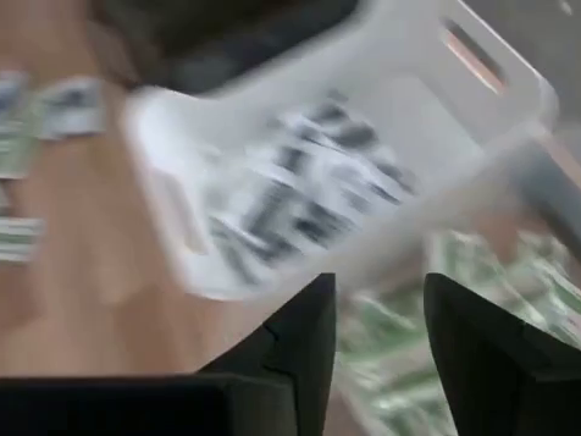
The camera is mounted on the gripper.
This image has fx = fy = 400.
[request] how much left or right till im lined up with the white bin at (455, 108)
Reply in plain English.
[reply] About 2.5 inches to the right, I think.
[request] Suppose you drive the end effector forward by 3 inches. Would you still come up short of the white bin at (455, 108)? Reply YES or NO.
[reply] YES
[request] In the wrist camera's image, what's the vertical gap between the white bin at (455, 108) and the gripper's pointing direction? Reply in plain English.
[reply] 1.3 inches up in the tool frame.
